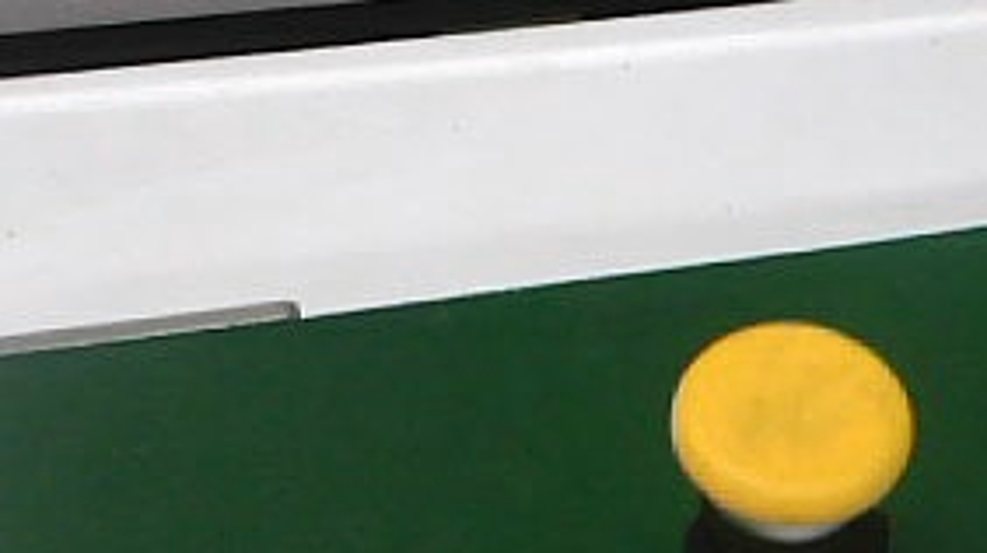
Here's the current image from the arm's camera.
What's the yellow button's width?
roughly 3.9 cm

